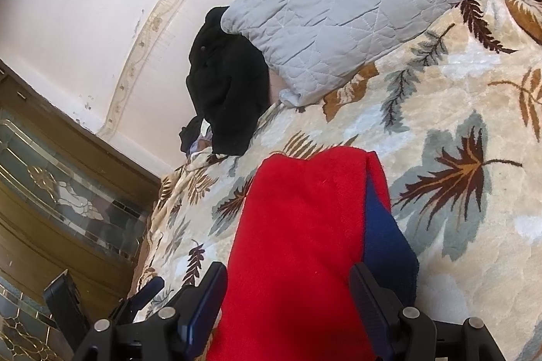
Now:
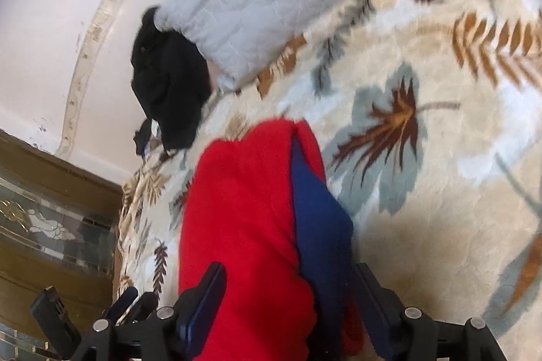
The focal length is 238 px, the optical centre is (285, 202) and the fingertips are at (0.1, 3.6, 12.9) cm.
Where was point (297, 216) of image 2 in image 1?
[366, 248]
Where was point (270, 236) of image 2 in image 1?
[336, 263]
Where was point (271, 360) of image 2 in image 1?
out of view
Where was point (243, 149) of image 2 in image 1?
[313, 171]
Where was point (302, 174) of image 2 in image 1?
[374, 207]
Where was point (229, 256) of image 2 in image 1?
[286, 273]
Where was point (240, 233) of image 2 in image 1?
[302, 253]
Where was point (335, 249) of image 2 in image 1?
[401, 286]
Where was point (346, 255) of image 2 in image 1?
[410, 294]
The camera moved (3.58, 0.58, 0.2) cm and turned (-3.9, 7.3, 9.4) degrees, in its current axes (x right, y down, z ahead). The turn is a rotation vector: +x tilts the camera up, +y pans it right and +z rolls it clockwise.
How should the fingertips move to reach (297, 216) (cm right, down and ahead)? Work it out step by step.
Same point in image 1: (366, 248)
Lens distortion: too large to triangulate
Depth ≈ 17.2 cm
Right of the camera = (x − centre x) × depth ÷ focal length = (297 − 285) × 17.2 ÷ 238 = 0.9 cm
Down from the camera = (y − centre y) × depth ÷ focal length = (216 − 202) × 17.2 ÷ 238 = 1.0 cm
Offset = (right, down, depth) − fingertips = (0.9, 1.0, 17.2) − (0.1, 3.6, 12.9) = (0.8, -2.6, 4.3) cm
Between the fingers? no
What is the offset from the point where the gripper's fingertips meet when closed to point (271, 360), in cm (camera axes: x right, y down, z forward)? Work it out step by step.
Same point in image 1: out of view, so can't triangulate
Depth ≈ 12.0 cm
Right of the camera ≈ -0.9 cm
Down from the camera ≈ 9.6 cm
Offset = (right, down, depth) − fingertips = (-0.9, 9.6, 12.0) − (0.1, 3.6, 12.9) = (-1.0, 6.0, -0.9) cm
Between the fingers? no
